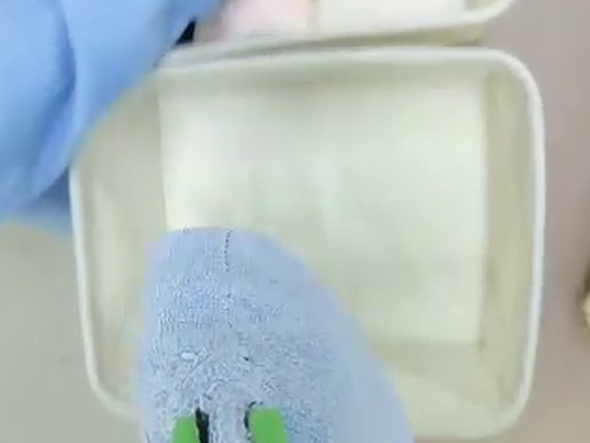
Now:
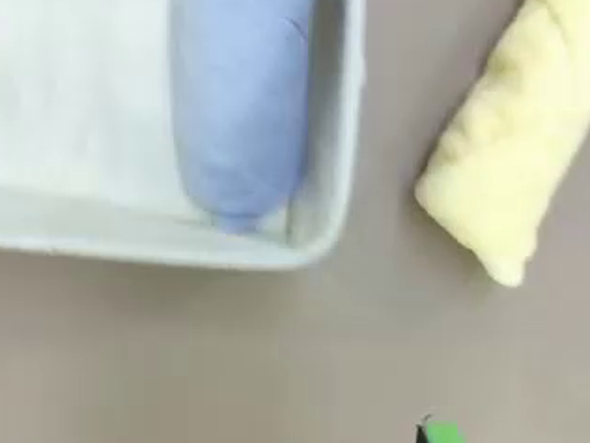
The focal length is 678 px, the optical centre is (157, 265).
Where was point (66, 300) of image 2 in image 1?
hidden
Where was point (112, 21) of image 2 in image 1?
[313, 169]
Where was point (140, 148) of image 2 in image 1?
[350, 281]
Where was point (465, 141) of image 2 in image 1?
out of view
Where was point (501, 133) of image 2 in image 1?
out of view
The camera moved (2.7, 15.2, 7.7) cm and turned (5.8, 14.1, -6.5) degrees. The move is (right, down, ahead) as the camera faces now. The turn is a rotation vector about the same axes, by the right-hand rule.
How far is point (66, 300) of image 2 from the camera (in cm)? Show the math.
Match in image 1: hidden, so can't triangulate
Depth by eye ≈ 46.8 cm
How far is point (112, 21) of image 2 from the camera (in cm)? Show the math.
Match in image 1: (313, 169)
Lens distortion: too large to triangulate
Depth by eye ≈ 44.3 cm
